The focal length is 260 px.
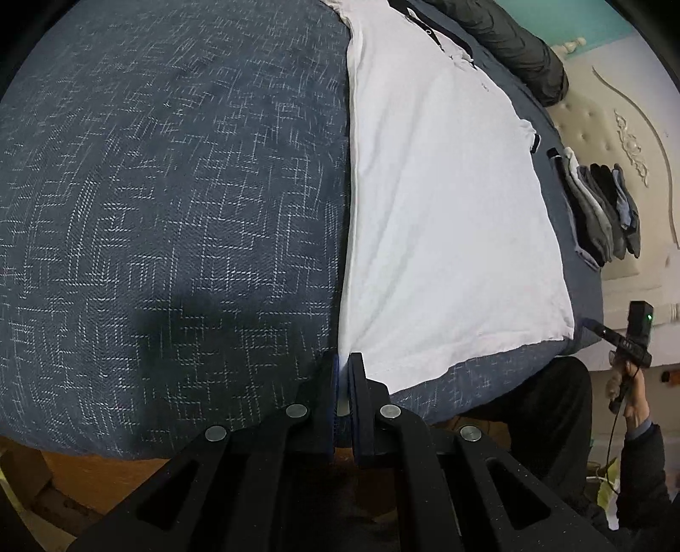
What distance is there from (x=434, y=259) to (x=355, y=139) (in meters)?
0.10

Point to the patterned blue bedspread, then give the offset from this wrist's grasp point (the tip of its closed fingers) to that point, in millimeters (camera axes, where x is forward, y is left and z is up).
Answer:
[169, 191], offset (-34, 80, 81)

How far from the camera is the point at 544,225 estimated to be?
14.62 inches

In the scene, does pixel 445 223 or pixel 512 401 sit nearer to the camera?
pixel 445 223

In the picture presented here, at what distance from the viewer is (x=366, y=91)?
184 mm

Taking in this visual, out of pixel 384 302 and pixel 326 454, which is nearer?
pixel 326 454

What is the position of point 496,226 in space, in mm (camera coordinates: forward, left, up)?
(253, -175, 73)

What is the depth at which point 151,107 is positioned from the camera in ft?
0.30

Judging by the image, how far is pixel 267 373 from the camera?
4.42 inches

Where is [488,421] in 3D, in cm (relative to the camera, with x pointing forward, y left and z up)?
(41.2, -28.9, -25.6)

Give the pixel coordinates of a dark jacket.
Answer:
[510, 38]

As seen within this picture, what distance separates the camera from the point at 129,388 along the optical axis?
0.261ft

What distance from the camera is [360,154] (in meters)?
0.16

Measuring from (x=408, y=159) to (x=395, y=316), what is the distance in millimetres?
129

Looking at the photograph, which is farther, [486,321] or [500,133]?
[500,133]

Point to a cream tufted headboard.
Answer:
(612, 140)

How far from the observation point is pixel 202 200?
0.10 meters

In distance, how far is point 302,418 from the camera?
75 mm

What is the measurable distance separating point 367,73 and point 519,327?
12.64 inches

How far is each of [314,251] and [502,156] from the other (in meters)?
0.38
